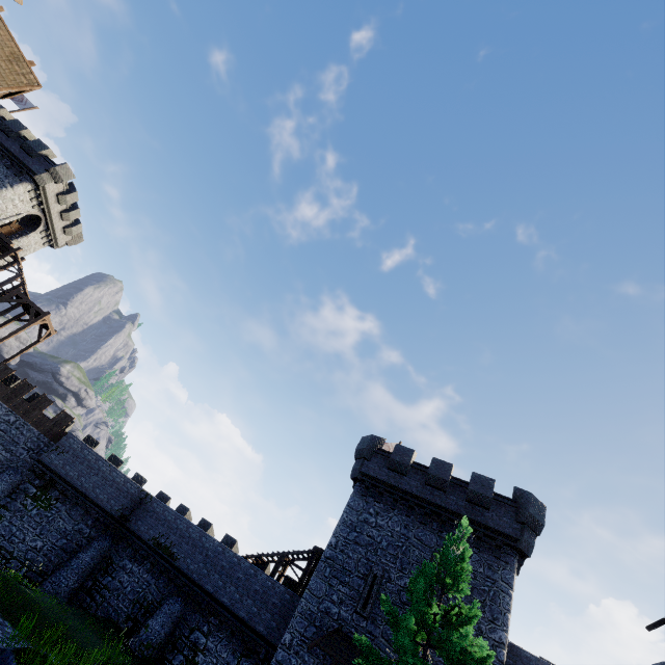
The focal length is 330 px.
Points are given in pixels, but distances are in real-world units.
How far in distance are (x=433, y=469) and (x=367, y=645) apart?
12205mm

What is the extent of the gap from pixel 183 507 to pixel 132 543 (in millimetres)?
5729

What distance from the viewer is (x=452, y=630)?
9750 millimetres

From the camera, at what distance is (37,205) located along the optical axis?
107ft

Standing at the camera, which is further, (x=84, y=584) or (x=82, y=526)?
(x=82, y=526)

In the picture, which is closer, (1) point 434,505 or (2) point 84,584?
(1) point 434,505

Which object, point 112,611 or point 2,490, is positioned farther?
point 2,490

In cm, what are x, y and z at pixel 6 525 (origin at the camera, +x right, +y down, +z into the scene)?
(-2325, 1376, 2373)

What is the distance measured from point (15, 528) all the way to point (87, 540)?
4747mm

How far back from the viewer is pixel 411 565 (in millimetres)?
18625

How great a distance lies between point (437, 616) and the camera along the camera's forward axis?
1071 cm

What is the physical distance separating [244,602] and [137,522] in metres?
11.3

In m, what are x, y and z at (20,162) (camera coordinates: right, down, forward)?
(-28.51, -15.51, 30.36)

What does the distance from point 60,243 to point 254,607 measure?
138 feet

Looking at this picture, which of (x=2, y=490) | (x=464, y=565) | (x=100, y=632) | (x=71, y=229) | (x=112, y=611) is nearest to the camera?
(x=464, y=565)

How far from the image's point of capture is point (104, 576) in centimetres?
2414

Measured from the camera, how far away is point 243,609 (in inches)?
822

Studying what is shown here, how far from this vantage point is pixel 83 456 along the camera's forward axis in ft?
88.5

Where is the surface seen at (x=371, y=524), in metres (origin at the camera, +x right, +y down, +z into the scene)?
(2.41, 11.87, 20.59)

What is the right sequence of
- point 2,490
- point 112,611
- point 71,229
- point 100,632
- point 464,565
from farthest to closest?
point 71,229 > point 2,490 > point 112,611 > point 100,632 > point 464,565

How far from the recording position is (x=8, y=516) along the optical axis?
78.6 feet

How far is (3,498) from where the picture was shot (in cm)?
2408

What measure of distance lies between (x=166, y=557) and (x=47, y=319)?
22515 millimetres
